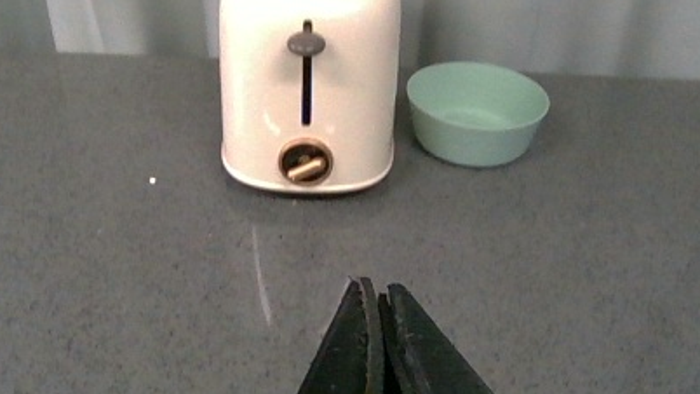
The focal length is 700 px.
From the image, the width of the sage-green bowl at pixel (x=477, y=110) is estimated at 11.5 cm.
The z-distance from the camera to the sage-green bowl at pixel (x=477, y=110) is 65.0 cm.
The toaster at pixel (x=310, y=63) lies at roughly 45.8 cm from the camera.
